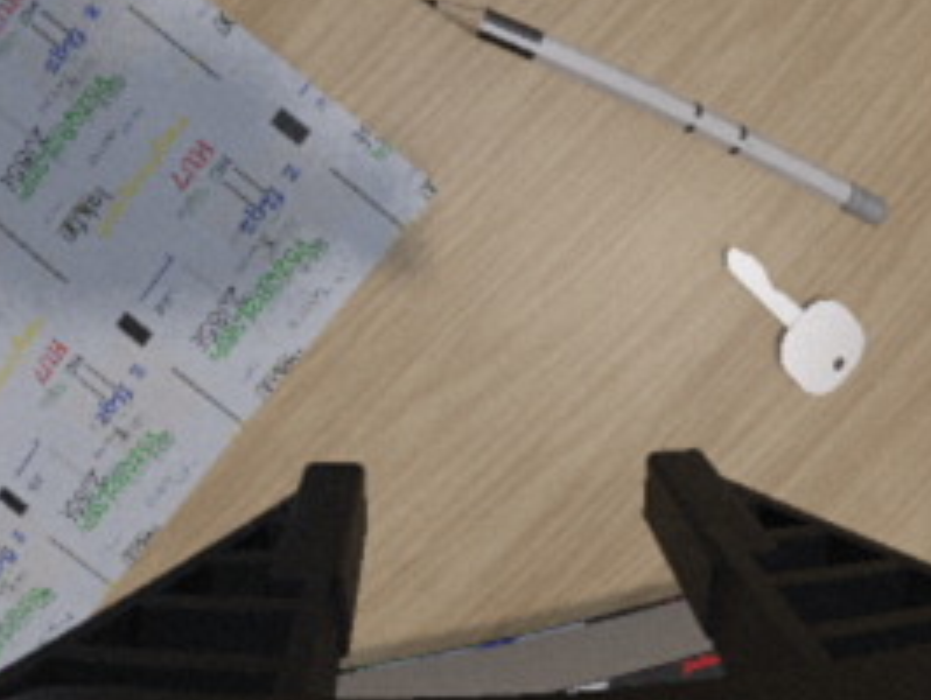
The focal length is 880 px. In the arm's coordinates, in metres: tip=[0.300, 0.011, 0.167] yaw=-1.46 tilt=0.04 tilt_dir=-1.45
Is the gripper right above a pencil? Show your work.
Pencil: at (666, 106)
Where the gripper would land: (456, 333)
Gap right in the image: about 0.052 m
Gap up in the image: about 0.056 m
Image right, in the arm's axes = (cos(yaw), sin(yaw)) = (cos(-1.46), sin(-1.46)) = (0.111, -0.994)
Image up, in the arm's axes = (-sin(yaw), cos(yaw)) = (0.994, 0.111)
Move = gap right * image right + gap up * image up = 0.052 * (0.111, -0.994) + 0.056 * (0.994, 0.111) = (0.061, -0.045) m
Goal = tip + move = (0.300, 0.011) + (0.061, -0.045) = (0.361, -0.034) m
Distance to move = sqrt(0.061^2 + (-0.045)^2) = 0.076 m
Lined up (within 0.02 m)? 0.076 >= 0.02, so no
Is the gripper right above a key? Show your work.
Key: at (806, 330)
Where the gripper would land: (456, 333)
Gap right in the image: about 0.095 m
Gap up in the image: about -0.004 m
Image right, in the arm's axes = (cos(yaw), sin(yaw)) = (cos(-1.46), sin(-1.46)) = (0.111, -0.994)
Image up, in the arm's axes = (-sin(yaw), cos(yaw)) = (0.994, 0.111)
Move = gap right * image right + gap up * image up = 0.095 * (0.111, -0.994) + (-0.004) * (0.994, 0.111) = (0.007, -0.095) m
Goal = tip + move = (0.300, 0.011) + (0.007, -0.095) = (0.307, -0.084) m
Distance to move = sqrt(0.007^2 + (-0.095)^2) = 0.095 m
Lined up (within 0.02 m)? 0.095 >= 0.02, so no
